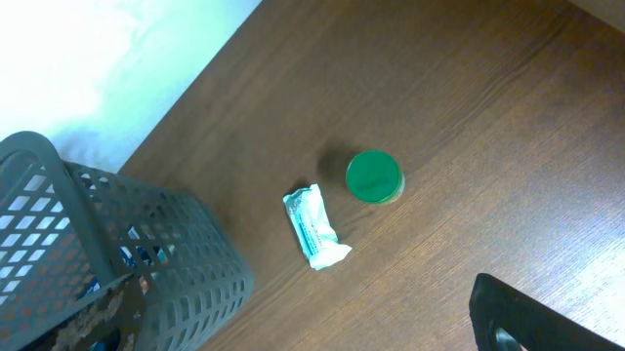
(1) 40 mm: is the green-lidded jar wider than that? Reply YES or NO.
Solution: YES.
